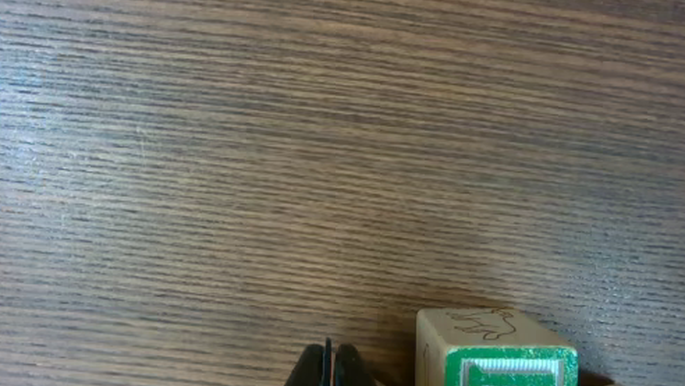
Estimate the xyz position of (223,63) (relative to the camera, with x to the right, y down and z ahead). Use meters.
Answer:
(-0.033, -0.036, 0.123)

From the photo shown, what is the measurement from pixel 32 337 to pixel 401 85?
125 millimetres

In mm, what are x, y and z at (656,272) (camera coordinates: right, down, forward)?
(90, 23, 130)

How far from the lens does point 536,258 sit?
0.129m

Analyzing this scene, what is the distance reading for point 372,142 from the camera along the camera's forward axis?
0.413 ft

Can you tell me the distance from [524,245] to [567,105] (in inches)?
1.62

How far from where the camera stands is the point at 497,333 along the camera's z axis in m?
0.105

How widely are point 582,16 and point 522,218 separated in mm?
59

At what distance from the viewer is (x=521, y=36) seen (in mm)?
127

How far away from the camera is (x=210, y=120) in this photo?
0.406 ft

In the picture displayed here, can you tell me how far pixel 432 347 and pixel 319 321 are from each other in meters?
0.033

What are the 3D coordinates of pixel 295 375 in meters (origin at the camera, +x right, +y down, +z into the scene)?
(-0.008, 0.031, 0.076)

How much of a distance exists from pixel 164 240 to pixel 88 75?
50 mm

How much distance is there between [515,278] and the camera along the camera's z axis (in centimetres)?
12.8

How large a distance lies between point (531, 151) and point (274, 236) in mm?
75

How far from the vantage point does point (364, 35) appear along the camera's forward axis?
12.5 cm

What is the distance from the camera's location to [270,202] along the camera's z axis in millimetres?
125

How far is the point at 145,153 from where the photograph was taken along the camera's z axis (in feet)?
0.405
